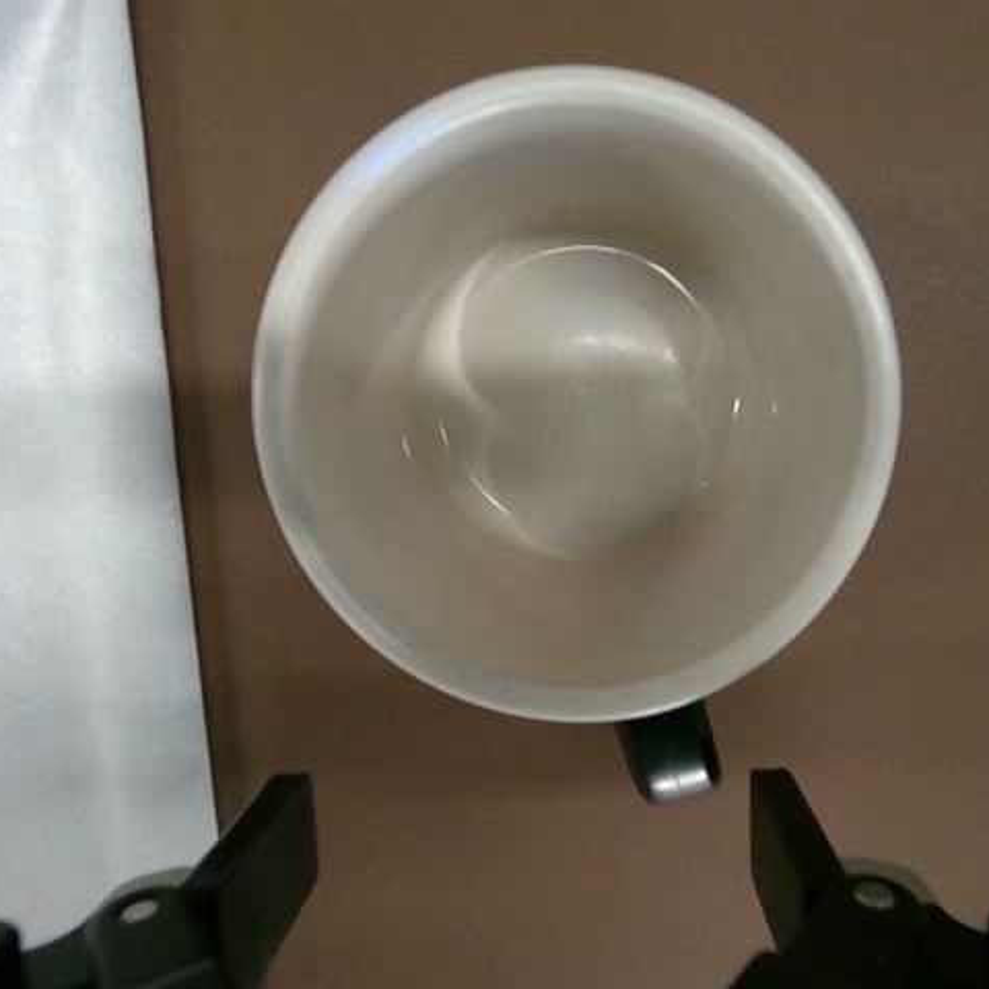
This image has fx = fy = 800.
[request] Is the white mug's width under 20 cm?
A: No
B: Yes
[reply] B
